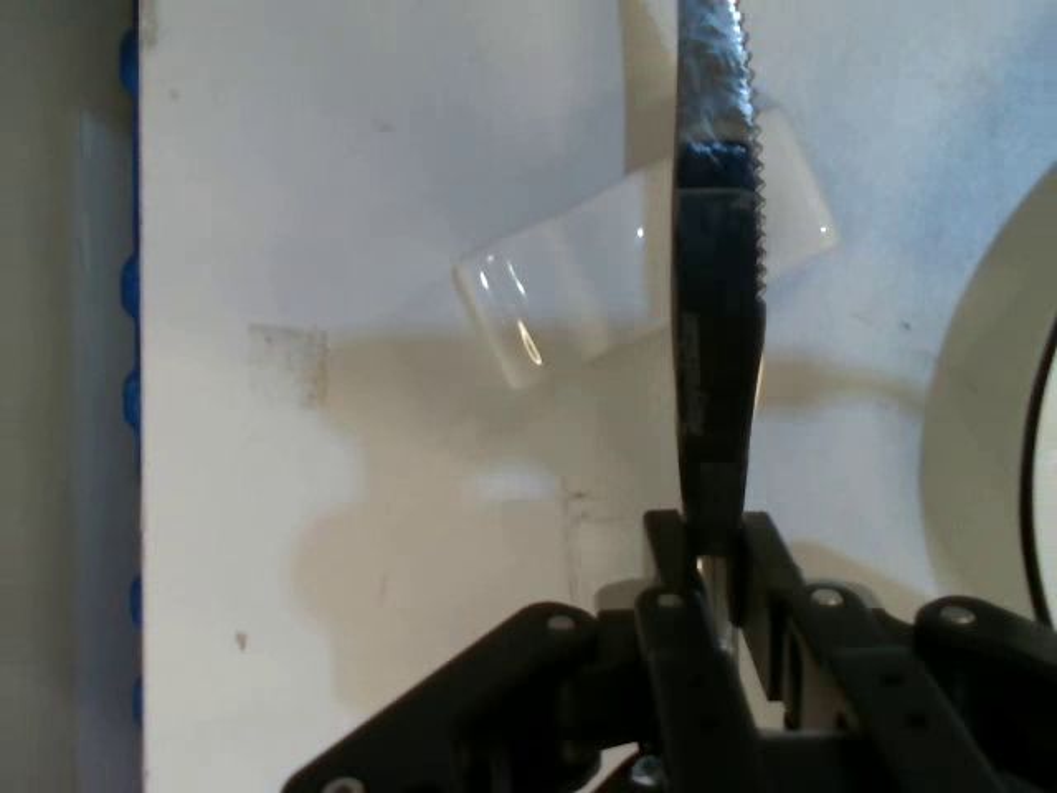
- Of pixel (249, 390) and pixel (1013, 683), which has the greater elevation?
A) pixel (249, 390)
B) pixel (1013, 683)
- B
